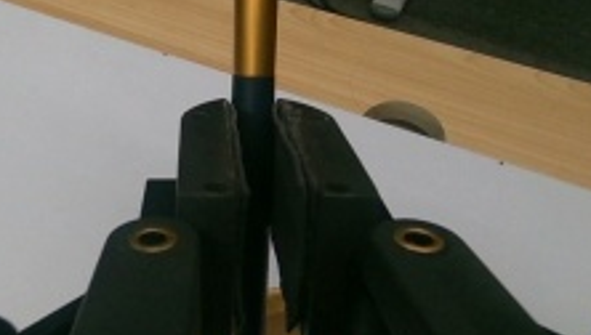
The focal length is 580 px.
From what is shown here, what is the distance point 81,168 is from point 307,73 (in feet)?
0.525

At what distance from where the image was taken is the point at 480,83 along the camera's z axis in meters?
0.385

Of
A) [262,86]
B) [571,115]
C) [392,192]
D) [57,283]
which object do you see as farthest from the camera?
[571,115]

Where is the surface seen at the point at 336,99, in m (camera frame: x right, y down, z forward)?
(0.024, -0.043, 0.370)

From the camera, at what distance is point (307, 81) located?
1.241 feet

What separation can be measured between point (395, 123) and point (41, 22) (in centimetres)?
24.1

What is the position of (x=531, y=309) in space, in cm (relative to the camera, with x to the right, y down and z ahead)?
(10.2, 6.2, 27.6)

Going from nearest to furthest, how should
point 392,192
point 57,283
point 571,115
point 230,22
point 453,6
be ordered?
point 57,283
point 392,192
point 571,115
point 230,22
point 453,6

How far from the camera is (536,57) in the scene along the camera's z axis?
1.421 meters

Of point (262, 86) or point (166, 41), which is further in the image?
point (166, 41)

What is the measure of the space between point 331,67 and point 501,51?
1148 mm

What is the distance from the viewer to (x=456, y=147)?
1.071 ft

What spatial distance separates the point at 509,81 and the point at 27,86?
30.2 cm

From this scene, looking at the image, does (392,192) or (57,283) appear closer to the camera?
(57,283)

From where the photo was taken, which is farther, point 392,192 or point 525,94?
point 525,94

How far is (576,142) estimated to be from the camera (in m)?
0.363

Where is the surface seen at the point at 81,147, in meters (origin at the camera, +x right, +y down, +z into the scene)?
(-0.120, -0.011, 0.310)

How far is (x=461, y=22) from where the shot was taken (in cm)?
147.4

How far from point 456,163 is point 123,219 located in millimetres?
176

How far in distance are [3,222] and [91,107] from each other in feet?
0.276

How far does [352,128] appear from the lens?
1.079 feet

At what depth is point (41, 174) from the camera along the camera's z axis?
0.980ft

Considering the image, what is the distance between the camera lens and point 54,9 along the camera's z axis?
1.323 feet
